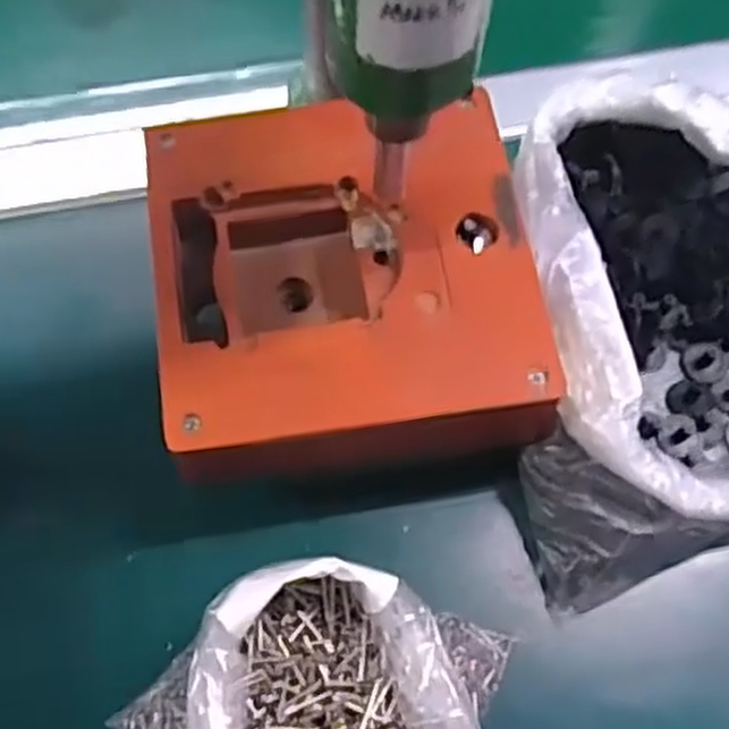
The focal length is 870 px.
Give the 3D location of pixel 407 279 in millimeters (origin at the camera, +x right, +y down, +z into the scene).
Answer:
(17, -33, 346)

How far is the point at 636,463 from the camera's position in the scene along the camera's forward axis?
333 mm

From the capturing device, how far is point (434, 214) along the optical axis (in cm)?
35.9

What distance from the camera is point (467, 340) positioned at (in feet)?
1.107

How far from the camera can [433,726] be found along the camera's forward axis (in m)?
0.295

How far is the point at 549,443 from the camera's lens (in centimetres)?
34.9

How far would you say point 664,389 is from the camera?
0.403 meters

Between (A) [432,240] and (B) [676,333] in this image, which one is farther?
(B) [676,333]

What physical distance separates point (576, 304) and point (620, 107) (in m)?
0.106

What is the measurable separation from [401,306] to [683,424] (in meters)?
0.146

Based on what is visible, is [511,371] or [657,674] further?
[657,674]

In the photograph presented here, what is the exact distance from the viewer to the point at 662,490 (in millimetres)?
334

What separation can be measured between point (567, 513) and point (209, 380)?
0.153m

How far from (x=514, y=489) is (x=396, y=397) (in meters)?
0.075

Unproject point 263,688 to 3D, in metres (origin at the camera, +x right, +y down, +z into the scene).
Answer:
(-0.036, 0.116, 0.304)

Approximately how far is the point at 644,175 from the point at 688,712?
24.7 cm

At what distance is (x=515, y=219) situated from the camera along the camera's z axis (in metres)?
0.354

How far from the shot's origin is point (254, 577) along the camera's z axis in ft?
1.001

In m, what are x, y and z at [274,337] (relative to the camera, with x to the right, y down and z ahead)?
(-0.035, -0.010, 0.333)

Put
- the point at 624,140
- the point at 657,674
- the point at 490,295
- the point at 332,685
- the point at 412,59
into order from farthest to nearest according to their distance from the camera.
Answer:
the point at 624,140
the point at 657,674
the point at 490,295
the point at 332,685
the point at 412,59

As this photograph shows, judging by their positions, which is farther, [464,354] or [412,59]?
[464,354]

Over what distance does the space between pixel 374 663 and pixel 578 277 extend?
17.6 cm

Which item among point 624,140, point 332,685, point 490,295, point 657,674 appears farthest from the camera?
point 624,140
